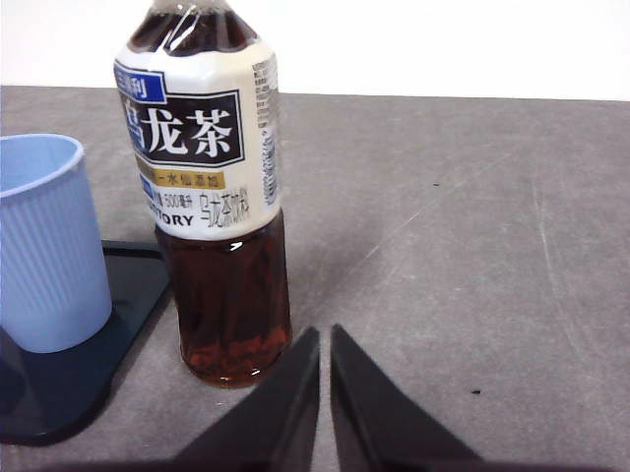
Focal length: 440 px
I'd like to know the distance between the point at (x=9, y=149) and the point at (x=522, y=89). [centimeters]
Roughly 63.4 cm in a straight line.
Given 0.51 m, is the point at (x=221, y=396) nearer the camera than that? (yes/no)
yes
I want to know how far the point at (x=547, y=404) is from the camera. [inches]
9.3 in.
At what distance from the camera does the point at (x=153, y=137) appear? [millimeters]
166 mm, roughly.
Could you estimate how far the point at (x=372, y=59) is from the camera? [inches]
Looks like 25.3 in.
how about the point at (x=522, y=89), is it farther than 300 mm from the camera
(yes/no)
yes
